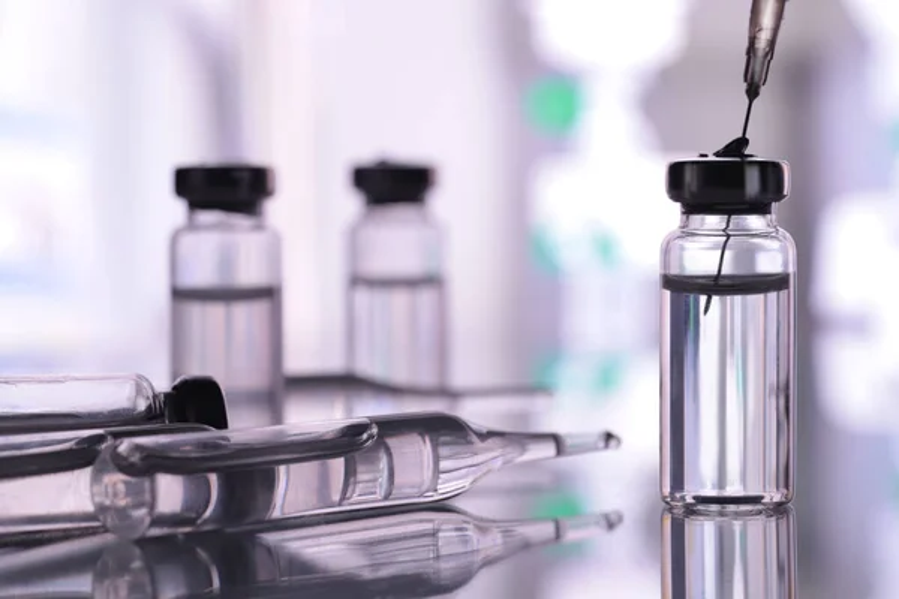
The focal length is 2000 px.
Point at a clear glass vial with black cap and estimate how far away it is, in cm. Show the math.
Position in the image: (728, 337)
Edges: (725, 508), (728, 157)
Span in the image = sqrt((728 - 725)**2 + (508 - 157)**2) = 351 px
Physical span ~ 3.6 cm
Depth = focal length * physical span / span in the image = 2000 * 3.6 / 351 = 20.5 cm
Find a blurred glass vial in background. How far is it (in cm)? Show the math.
Position in the image: (228, 288)
Edges: (219, 165), (243, 426)
Span in the image = sqrt((243 - 219)**2 + (426 - 165)**2) = 262 px
Physical span ~ 3.5 cm
Depth = focal length * physical span / span in the image = 2000 * 3.5 / 262 = 26.7 cm
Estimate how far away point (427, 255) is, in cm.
32.8
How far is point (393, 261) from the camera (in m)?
0.325
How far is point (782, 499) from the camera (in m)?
0.208
